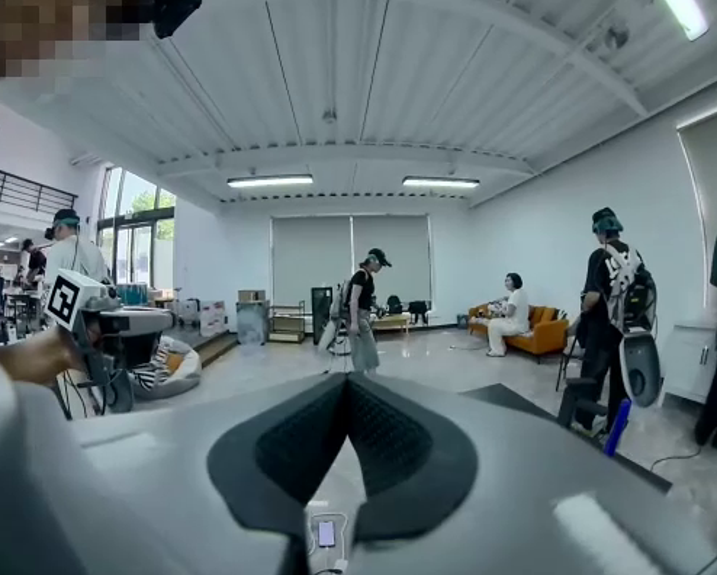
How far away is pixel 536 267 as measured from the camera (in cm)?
320.4

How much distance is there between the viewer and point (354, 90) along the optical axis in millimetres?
1560

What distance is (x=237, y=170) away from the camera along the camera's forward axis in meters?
2.923

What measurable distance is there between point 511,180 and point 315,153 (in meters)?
3.398

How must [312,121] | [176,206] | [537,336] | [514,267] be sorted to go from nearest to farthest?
[312,121] < [537,336] < [514,267] < [176,206]

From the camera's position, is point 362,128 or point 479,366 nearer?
point 362,128

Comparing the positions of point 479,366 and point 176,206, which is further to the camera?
point 176,206

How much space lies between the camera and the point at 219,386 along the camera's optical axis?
235.0 cm

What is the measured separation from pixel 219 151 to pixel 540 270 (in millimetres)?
5232

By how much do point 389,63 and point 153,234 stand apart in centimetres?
672.4

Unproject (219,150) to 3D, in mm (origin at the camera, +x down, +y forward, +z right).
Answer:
(-1801, 2274, -1846)

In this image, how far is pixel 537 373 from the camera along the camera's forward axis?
7.719 ft

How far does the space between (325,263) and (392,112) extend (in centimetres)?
337.2

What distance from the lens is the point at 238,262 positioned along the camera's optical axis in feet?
14.781

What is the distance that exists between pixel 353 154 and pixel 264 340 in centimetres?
372.6

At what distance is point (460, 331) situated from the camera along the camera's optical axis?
4628mm

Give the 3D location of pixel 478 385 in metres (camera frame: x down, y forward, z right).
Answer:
(1.169, 2.351, 1.405)

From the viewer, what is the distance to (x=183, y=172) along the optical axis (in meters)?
2.319

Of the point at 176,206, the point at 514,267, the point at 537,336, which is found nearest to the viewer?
the point at 537,336

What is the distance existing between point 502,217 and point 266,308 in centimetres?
514.3

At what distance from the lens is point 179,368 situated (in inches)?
85.63

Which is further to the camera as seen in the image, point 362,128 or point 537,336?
point 537,336

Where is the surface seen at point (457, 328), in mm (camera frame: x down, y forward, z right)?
(982, 4889, 2300)
